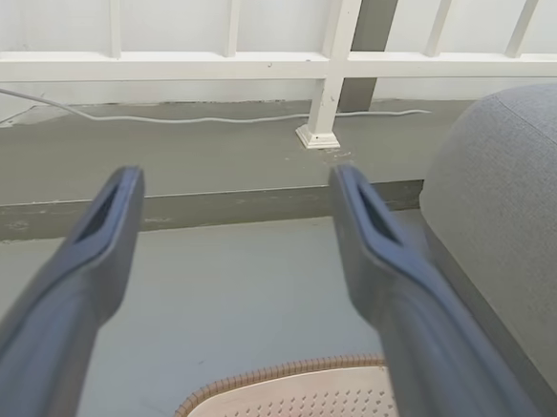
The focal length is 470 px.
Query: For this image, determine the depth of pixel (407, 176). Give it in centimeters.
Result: around 89.7 cm
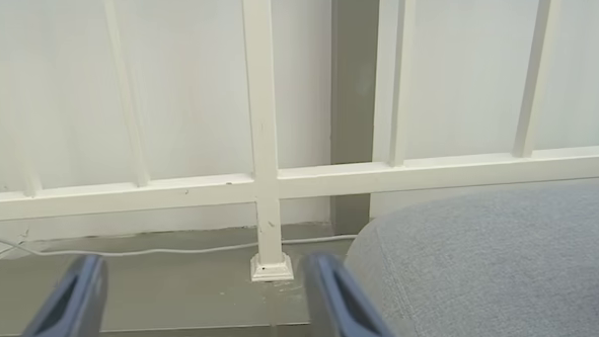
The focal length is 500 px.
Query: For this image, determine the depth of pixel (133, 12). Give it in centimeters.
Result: around 90.9 cm
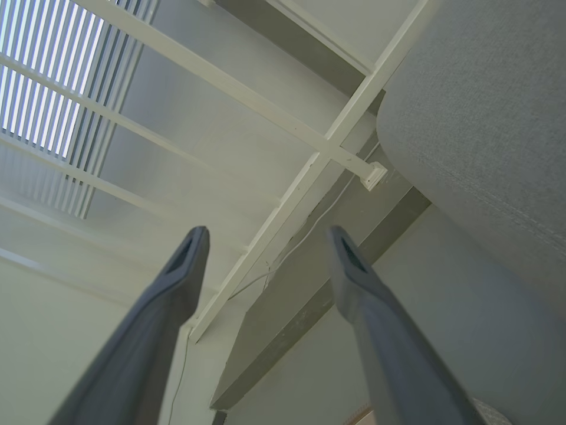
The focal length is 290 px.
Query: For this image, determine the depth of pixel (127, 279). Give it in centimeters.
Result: around 96.5 cm
